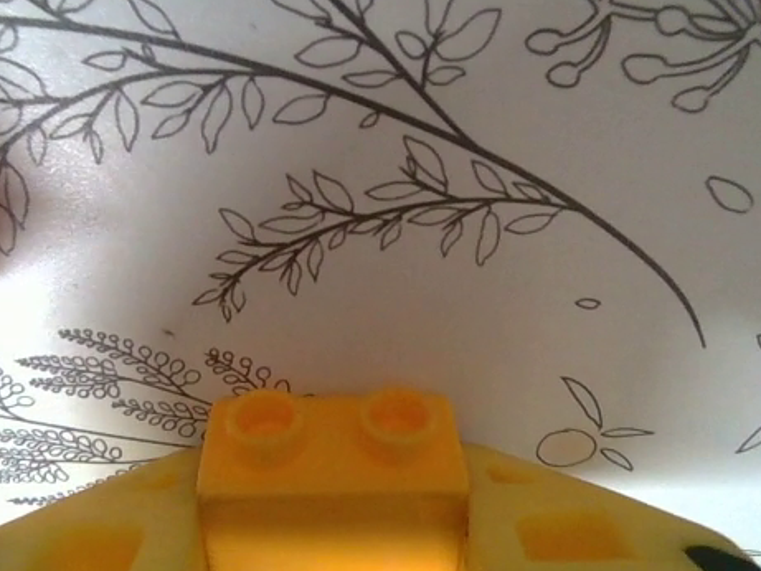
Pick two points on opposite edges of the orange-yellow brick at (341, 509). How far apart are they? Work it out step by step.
Actual size ≈ 3.0 cm
Edges: (200, 509), (466, 509)
Size in pixels = 466 − 200 = 266 px
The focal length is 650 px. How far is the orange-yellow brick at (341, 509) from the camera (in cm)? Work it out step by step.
Depth = focal length × actual size / size in pixels = 650 × 3.0 / 266 = 7.3 cm
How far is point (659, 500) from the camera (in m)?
0.098
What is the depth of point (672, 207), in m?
0.072
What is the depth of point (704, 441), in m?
0.091
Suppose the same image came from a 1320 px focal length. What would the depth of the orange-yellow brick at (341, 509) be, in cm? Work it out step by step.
Depth = focal length × actual size / size in pixels = 1320 × 3.0 / 266 = 14.9 cm
